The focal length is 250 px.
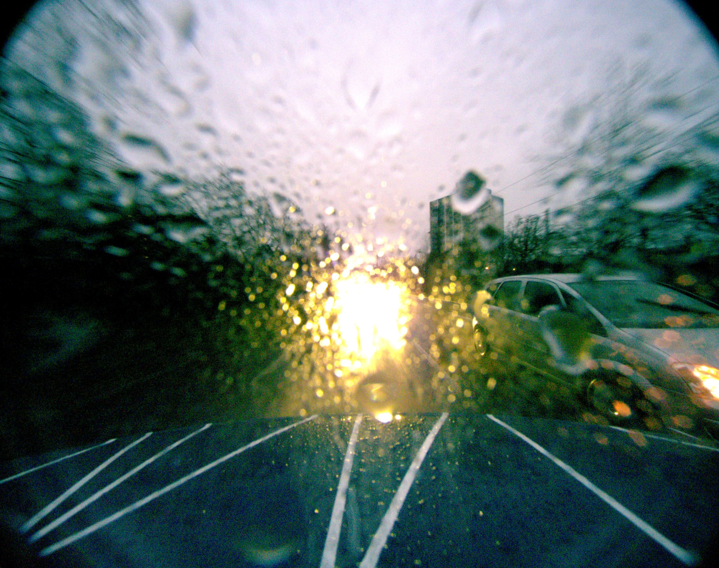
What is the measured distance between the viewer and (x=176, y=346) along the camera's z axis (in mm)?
6295

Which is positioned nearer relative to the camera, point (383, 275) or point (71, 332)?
point (71, 332)

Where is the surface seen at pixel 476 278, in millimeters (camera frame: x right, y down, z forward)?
(27929, -1990, 60693)

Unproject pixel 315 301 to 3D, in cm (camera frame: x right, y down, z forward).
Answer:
(-377, 122, 2076)

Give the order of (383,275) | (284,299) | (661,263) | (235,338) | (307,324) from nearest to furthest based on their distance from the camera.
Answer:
(235,338), (307,324), (284,299), (661,263), (383,275)

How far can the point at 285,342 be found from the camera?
24.2 feet

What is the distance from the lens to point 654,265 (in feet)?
94.2

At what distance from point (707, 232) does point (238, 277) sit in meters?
44.5

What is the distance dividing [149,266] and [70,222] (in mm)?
8541

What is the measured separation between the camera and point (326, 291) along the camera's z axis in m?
37.1

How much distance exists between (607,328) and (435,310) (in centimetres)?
1051

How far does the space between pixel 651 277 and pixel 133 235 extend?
140ft

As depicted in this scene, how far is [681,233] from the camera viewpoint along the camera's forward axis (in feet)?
85.3

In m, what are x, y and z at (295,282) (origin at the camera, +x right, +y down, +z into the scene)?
(-6.93, -0.44, 26.69)

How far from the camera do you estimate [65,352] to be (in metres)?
3.47

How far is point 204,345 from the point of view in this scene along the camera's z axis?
6557 millimetres

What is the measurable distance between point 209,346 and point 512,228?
47.0 metres

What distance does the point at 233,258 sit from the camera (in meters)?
17.0

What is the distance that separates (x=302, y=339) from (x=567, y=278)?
42650mm

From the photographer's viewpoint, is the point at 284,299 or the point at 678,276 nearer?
the point at 284,299

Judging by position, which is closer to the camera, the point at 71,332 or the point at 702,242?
the point at 71,332

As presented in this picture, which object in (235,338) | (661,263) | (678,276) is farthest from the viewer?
(661,263)

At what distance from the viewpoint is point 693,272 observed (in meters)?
24.3
